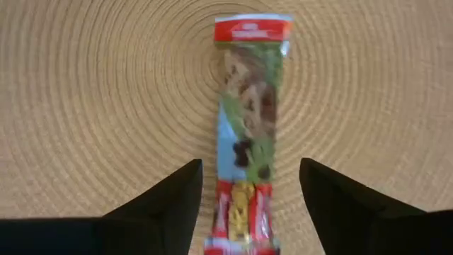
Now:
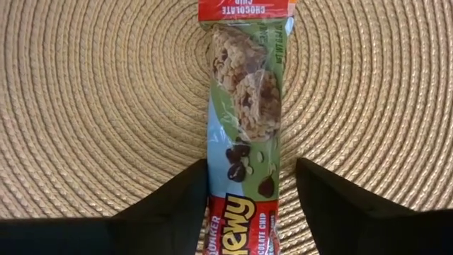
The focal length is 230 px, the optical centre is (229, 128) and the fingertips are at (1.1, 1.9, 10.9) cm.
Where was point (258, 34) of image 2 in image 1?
[260, 54]
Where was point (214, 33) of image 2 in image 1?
[226, 52]
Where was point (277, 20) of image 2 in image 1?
[275, 43]
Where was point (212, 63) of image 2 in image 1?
[224, 75]
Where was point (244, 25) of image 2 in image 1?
[250, 47]
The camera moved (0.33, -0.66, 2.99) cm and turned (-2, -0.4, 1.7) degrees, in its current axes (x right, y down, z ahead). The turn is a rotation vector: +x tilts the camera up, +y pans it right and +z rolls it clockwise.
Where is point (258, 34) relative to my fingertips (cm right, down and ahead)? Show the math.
In image 1: (260, 54)
Lens distortion: small
Without the rotation = (260, 54) rotated by (2, 0.4, -1.7) degrees = (260, 44)
Parallax in y = 44 - 34 = 10 px
Pixels from centre = 44 - 128 = -84 px
Depth = (focal length × move down - pixels from centre × move ahead) / parallax = (230 × (-0.66) - (-84) × 2.99) / 10 = (-151.8 - (-251.16)) / 10 = 99.36 / 10 = 9.9 cm
Right of the camera = (x - centre x) × depth / focal length = (258 - 229) × 9.9 / 230 = 1.2 cm
Down from the camera = (y - centre y) × depth / focal length = (34 - 128) × 9.9 / 230 = -4.0 cm
Offset = (right, down, depth) - fingertips = (1.2, -4.0, 9.9) - (1.1, 1.9, 10.9) = (0.1, -5.9, -1.0) cm
Would closing now pinch that exact spot? no
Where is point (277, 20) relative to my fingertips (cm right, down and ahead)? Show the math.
In image 1: (275, 43)
Lens distortion: small, but there's too little parallax to triangulate reliably
Estimated depth ≈ 9.3 cm
Right of the camera = (x - centre x) × depth / focal length = (277 - 229) × 9.3 / 230 = 1.9 cm
Down from the camera = (y - centre y) × depth / focal length = (20 - 128) × 9.3 / 230 = -4.4 cm
Offset = (right, down, depth) - fingertips = (1.9, -4.4, 9.3) - (1.1, 1.9, 10.9) = (0.8, -6.3, -1.6) cm
Would closing now pinch that exact spot? no
